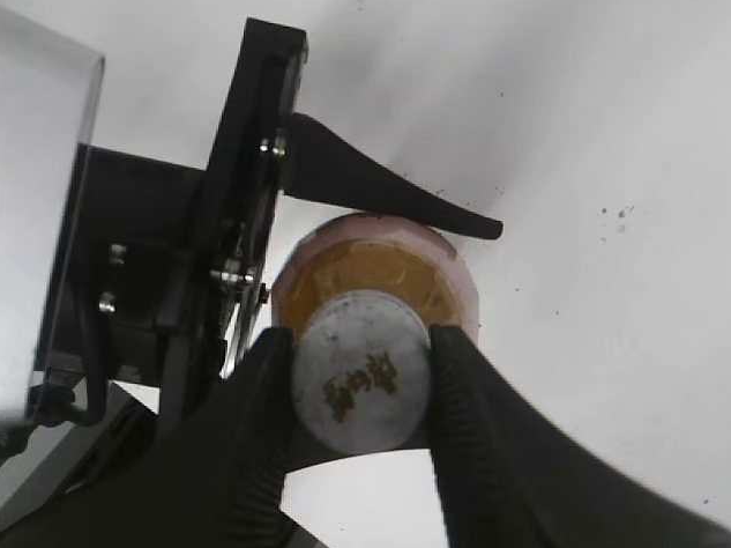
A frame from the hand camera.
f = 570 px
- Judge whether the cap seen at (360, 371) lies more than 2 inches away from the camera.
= Yep
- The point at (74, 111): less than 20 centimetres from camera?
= Yep
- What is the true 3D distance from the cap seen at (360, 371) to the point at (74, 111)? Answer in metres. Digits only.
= 0.067
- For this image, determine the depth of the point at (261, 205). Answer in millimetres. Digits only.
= 168
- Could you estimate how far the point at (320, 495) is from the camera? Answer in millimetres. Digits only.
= 350
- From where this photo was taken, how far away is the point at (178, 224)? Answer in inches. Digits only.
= 5.8
